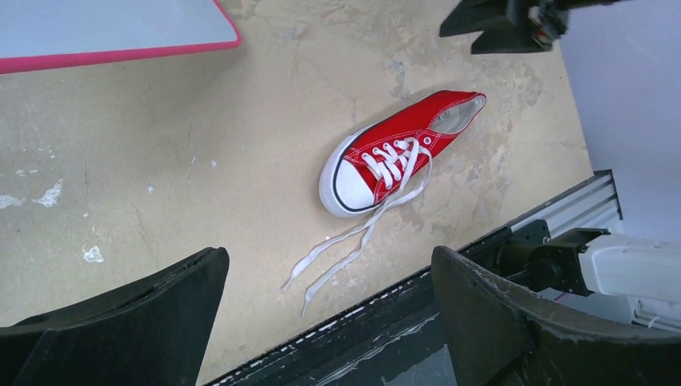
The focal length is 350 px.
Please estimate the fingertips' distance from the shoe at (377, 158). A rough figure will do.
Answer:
approximately 0.29 m
